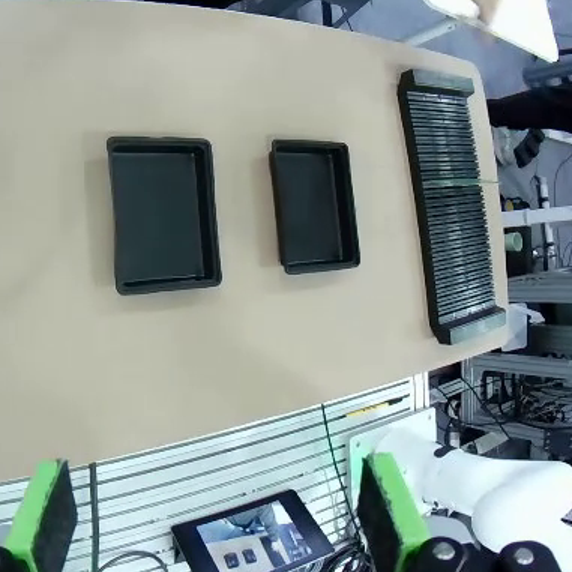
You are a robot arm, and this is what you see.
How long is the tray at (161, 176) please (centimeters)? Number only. 18.9
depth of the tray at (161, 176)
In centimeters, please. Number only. 67.9
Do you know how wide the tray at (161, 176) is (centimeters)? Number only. 12.8
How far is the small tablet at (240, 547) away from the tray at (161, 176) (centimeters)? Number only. 59.6
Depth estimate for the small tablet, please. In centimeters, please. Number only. 83.3
